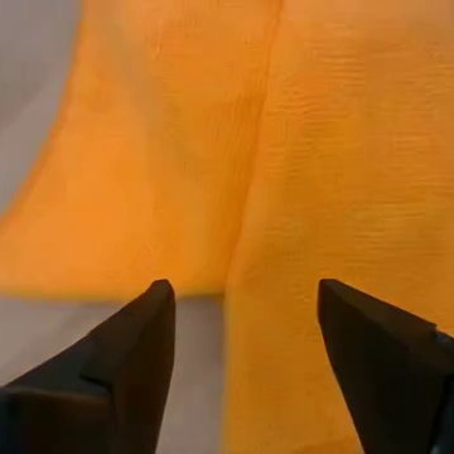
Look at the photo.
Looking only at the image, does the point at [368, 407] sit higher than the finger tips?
no
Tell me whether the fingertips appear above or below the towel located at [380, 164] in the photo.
below
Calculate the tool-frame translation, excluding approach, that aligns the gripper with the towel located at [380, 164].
4.5 centimeters right and 3.1 centimeters up
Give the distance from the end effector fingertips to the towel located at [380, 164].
6.4 centimeters
